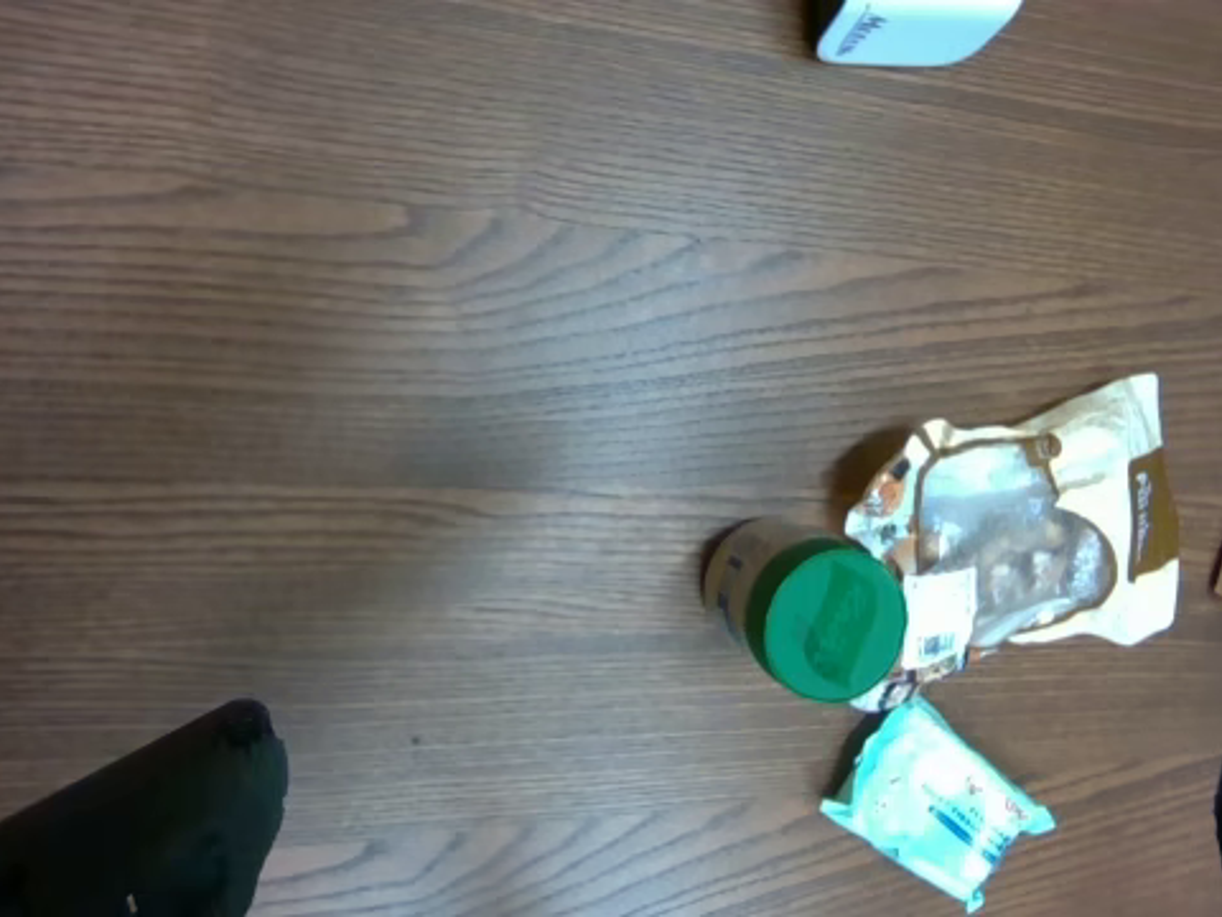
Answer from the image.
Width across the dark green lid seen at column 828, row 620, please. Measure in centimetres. 6.6 centimetres
